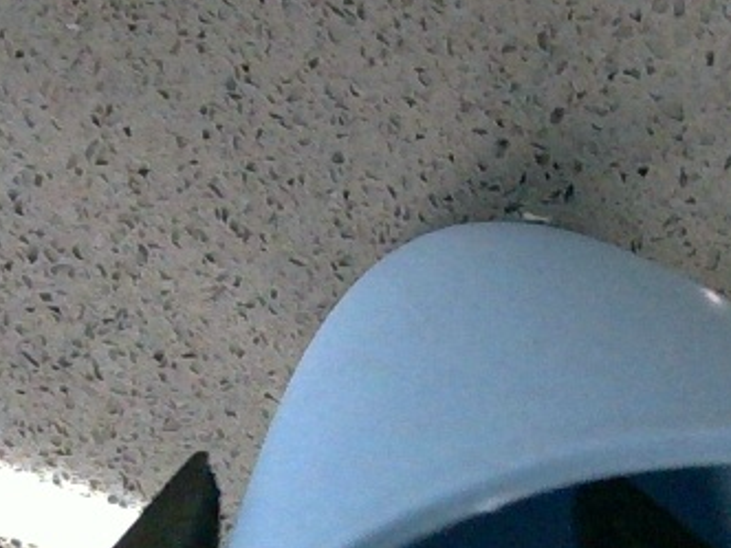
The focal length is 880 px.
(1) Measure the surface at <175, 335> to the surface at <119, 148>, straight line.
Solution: Around 0.039 m, point to point.
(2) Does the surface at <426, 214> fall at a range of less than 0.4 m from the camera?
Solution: yes
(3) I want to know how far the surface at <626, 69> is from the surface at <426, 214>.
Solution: 0.044 m or so.
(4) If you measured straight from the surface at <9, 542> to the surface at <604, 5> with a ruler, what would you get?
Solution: Around 0.162 m.
